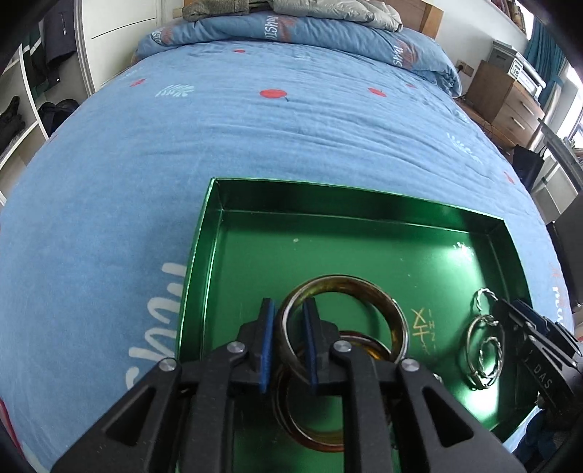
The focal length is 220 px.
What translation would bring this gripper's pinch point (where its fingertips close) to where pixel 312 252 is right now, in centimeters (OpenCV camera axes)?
(1.6, -3.0, 2.2)

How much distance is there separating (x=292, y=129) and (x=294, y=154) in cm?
5.0

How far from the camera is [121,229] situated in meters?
0.146

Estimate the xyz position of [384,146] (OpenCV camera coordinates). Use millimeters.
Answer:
(121, -125, 244)

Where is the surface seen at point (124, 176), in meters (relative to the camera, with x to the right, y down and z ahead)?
(-0.169, -0.071, 0.176)

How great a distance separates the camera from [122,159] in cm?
18.9

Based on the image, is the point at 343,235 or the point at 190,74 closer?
the point at 343,235

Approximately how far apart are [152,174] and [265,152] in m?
0.113

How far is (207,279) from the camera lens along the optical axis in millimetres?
132

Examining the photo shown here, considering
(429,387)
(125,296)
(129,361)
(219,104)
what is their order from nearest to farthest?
(429,387), (129,361), (125,296), (219,104)

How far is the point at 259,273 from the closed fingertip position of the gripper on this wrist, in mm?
27

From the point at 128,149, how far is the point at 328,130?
0.242 metres

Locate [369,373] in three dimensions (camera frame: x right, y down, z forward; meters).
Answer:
(0.026, 0.042, 0.061)

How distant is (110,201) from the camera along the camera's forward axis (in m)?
0.159

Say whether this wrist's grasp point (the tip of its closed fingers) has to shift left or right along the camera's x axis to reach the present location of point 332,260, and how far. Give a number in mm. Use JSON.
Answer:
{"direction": "right", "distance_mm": 30}

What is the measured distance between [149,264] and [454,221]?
26.1cm

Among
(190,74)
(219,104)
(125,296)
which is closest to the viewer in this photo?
(125,296)

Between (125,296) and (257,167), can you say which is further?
(257,167)

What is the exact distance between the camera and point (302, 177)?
190 mm

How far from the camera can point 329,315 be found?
13.0 cm

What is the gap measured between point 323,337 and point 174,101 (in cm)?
37.1

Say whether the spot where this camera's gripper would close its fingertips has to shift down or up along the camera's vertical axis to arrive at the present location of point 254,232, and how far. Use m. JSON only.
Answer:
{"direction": "up", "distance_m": 0.044}

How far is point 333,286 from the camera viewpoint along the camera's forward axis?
134 mm

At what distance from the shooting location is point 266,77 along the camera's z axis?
331 mm

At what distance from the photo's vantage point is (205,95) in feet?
0.892

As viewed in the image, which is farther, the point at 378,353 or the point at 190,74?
the point at 190,74

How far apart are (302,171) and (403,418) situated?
192 mm
